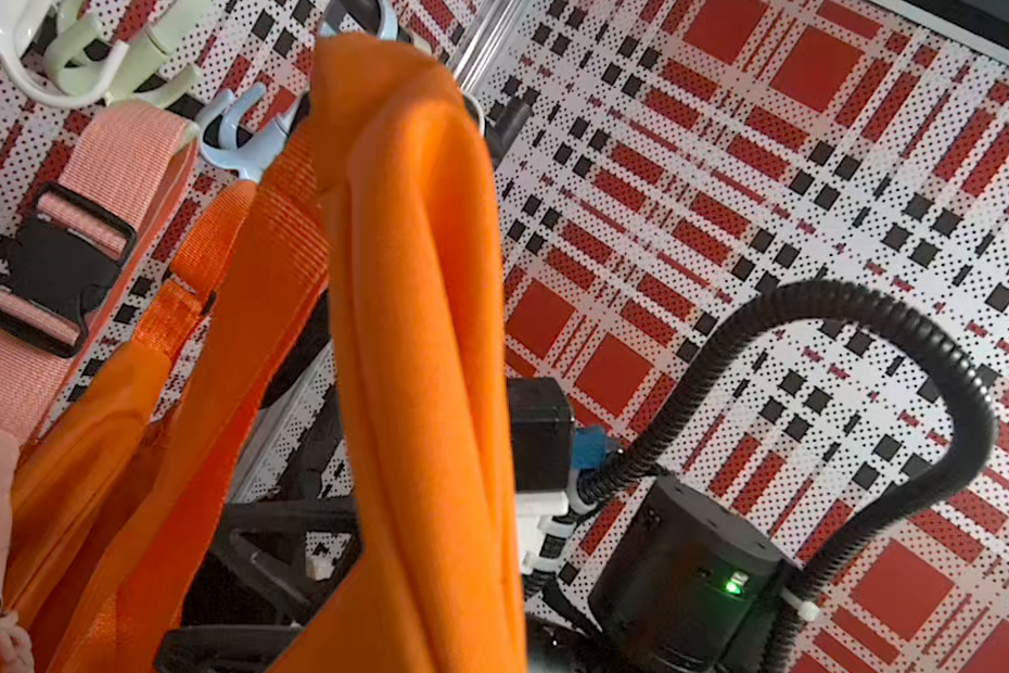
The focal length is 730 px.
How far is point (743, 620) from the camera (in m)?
0.277
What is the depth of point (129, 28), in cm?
59.5
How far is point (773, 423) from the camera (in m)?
0.784
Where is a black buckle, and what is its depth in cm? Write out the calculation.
Pixel: (64, 277)
Edges: (26, 342), (93, 201)
Size in pixels = √((93 - 26)² + (342 - 201)²) = 156 px
Real size ≈ 6.7 cm
Distance from the camera = focal length × real size / size in pixels = 730 × 6.7 / 156 = 31.4 cm
